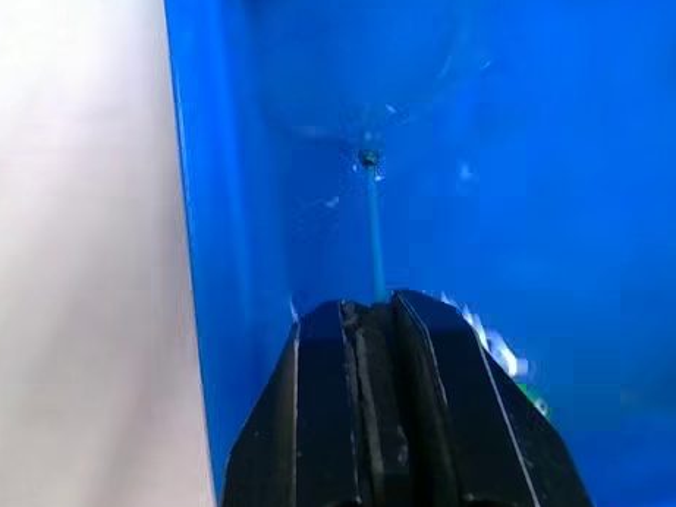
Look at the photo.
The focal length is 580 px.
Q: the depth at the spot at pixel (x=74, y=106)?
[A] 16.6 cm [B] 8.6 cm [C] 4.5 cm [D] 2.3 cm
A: A
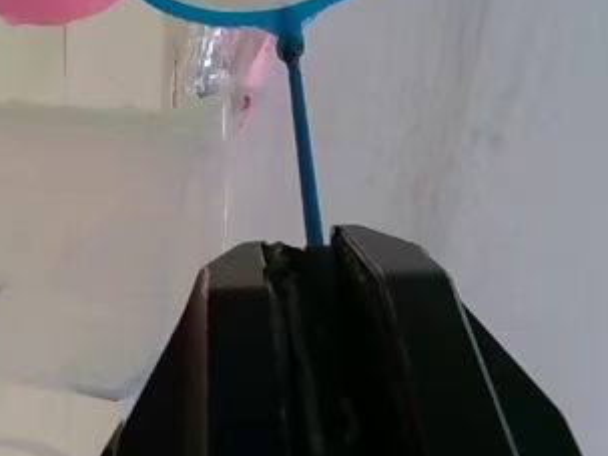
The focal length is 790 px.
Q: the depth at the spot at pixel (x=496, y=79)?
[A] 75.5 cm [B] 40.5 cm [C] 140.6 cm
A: A
